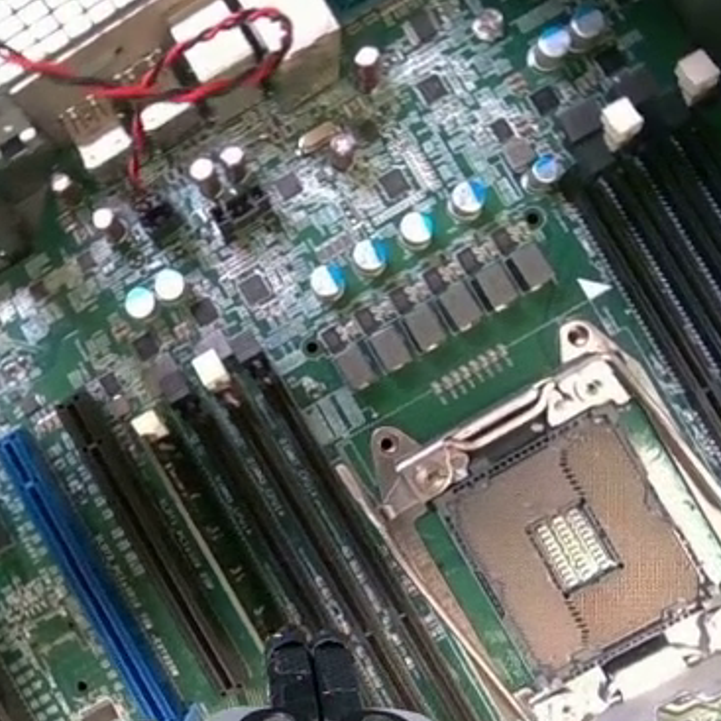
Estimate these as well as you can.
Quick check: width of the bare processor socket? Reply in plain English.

Roughly 7.8 centimeters.

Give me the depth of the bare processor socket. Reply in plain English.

Looks like 20.1 centimeters.

